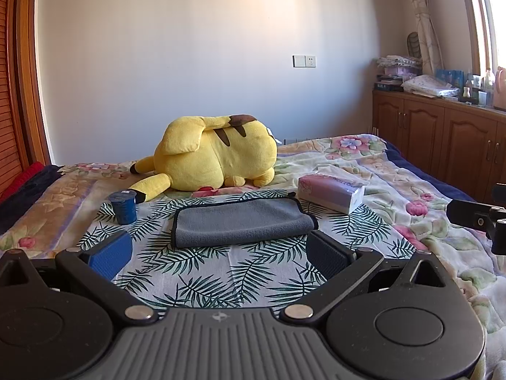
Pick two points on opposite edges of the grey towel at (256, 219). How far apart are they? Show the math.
True size: about 27.5 cm
Edge pixels: (171, 230), (306, 214)
Size in the image = sqrt((306 - 171)^2 + (230 - 214)^2) = 136 px
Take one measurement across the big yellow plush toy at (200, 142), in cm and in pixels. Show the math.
True size: about 20.9 cm
Edge pixels: (197, 116), (206, 186)
Size in the image = sqrt((206 - 197)^2 + (186 - 116)^2) = 71 px
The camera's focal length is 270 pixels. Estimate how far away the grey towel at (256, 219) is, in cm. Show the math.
Depth = focal length * true size / size in the image = 270 * 27.5 / 136 = 54.6 cm
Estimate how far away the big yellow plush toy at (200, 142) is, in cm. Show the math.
Depth = focal length * true size / size in the image = 270 * 20.9 / 71 = 79.5 cm
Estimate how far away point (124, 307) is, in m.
0.062
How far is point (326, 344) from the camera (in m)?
0.048
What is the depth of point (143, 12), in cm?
150.4
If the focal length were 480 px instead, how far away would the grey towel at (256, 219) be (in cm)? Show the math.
Depth = focal length * true size / size in the image = 480 * 27.5 / 136 = 97.1 cm
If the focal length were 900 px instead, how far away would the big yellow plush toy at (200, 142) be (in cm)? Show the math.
Depth = focal length * true size / size in the image = 900 * 20.9 / 71 = 264.9 cm
